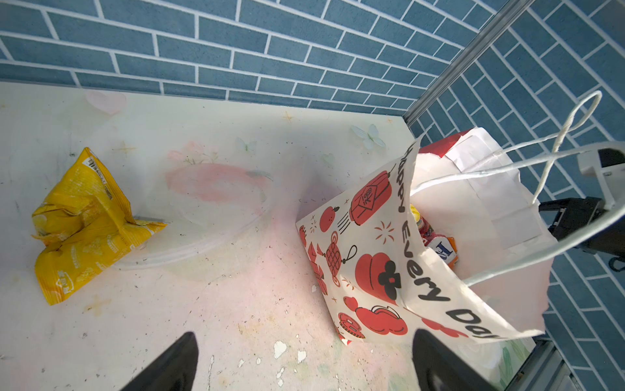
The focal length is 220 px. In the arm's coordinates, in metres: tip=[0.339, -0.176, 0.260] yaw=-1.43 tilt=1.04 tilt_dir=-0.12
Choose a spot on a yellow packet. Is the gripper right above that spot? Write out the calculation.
Yellow packet: at (84, 223)
Going straight down, the gripper lands at: (224, 347)
Error right in the image: about -0.182 m
Error up in the image: about 0.119 m
Image right, in the arm's axes = (cos(yaw), sin(yaw)) = (cos(-1.43), sin(-1.43)) = (0.140, -0.990)
Image up, in the arm's axes = (-sin(yaw), cos(yaw)) = (0.990, 0.140)
Move = error right * image right + error up * image up = -0.182 * (0.140, -0.990) + 0.119 * (0.990, 0.140) = (0.092, 0.197) m
Goal = tip + move = (0.339, -0.176) + (0.092, 0.197) = (0.431, 0.021) m
Length of the move = sqrt(0.092^2 + 0.197^2) = 0.217 m
Lined up (within 0.02 m)? 0.217 >= 0.02, so no
